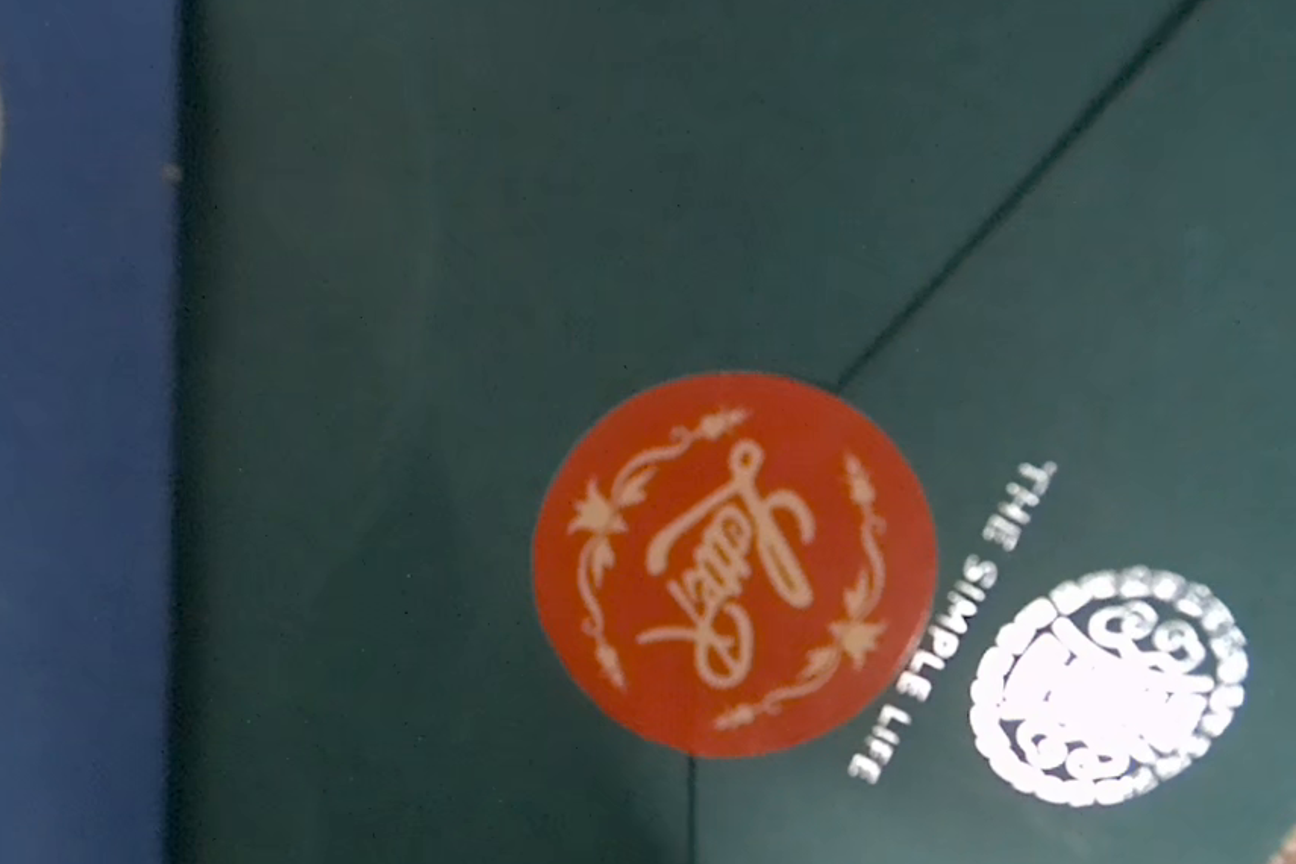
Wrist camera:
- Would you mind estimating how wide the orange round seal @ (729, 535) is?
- 3.0 cm
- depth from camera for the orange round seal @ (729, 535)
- 7.8 cm
